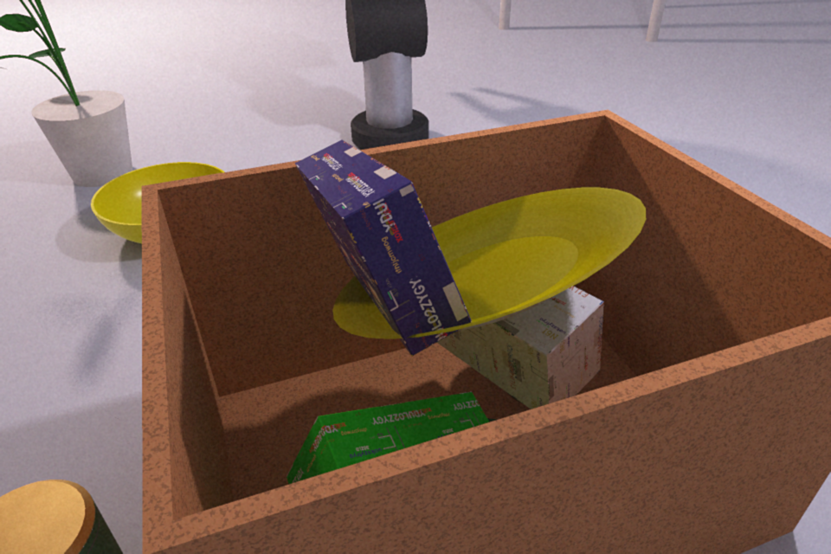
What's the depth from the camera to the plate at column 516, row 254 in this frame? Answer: 424 mm
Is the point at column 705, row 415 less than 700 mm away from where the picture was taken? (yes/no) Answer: Yes
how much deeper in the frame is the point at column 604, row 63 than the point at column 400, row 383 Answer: 797 mm
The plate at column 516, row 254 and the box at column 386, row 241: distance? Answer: 151 mm
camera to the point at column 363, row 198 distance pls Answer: 301 mm
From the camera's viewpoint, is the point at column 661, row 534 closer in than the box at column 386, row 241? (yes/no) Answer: No
